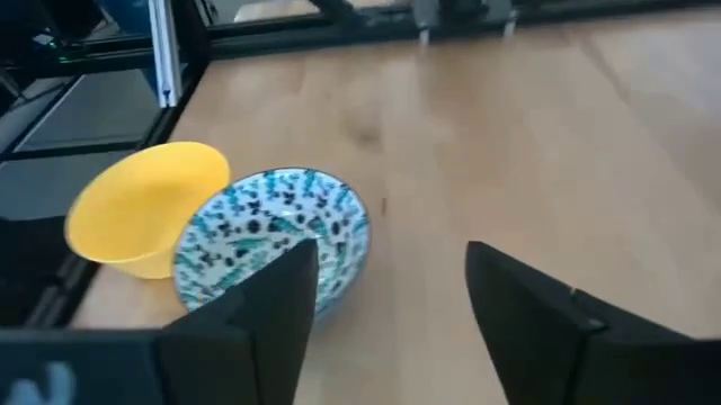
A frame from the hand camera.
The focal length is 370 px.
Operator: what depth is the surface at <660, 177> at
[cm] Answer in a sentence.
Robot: Along the camera's viewing axis, the surface at <660, 177> is 28.8 cm out.
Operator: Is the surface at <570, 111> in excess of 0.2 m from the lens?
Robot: yes
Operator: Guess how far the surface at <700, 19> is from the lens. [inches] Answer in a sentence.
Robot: From the lens, the surface at <700, 19> is about 17.9 in away.
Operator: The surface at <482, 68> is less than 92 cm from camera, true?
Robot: yes
